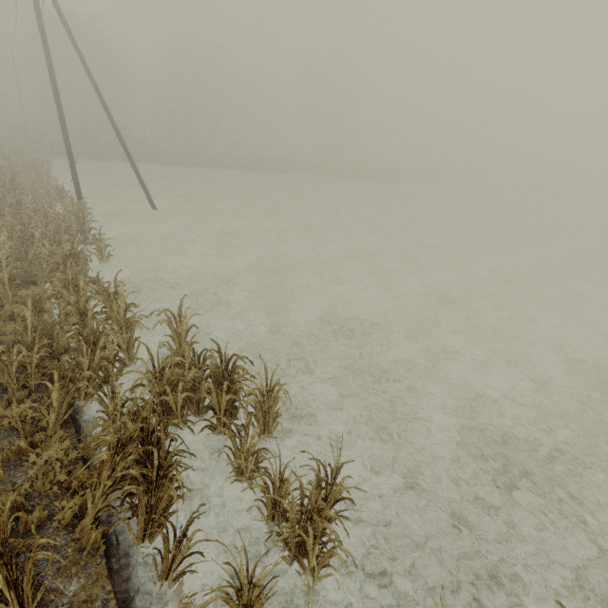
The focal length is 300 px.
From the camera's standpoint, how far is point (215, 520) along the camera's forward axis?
15.3 ft

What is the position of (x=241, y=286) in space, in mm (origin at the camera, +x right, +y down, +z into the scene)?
(-2447, -691, 11953)

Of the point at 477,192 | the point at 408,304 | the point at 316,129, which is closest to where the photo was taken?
the point at 408,304

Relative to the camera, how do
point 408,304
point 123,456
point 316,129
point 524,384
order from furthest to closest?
1. point 316,129
2. point 408,304
3. point 524,384
4. point 123,456

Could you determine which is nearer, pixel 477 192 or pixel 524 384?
pixel 524 384

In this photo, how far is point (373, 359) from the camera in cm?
870

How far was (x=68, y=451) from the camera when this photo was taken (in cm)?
478

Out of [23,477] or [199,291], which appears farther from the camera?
[199,291]

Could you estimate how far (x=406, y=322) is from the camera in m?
10.8

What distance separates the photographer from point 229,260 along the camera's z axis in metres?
14.2

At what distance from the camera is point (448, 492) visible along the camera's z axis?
5461 millimetres

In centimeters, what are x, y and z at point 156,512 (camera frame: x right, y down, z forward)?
(-193, 272, 397)

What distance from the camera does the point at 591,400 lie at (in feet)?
26.6

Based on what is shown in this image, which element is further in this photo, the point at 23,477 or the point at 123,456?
the point at 23,477

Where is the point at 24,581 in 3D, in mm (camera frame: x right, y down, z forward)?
(-2738, 2719, 2975)

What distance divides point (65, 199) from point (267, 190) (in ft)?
60.3

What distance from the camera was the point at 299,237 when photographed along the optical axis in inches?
728

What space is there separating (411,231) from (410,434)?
19.0 meters
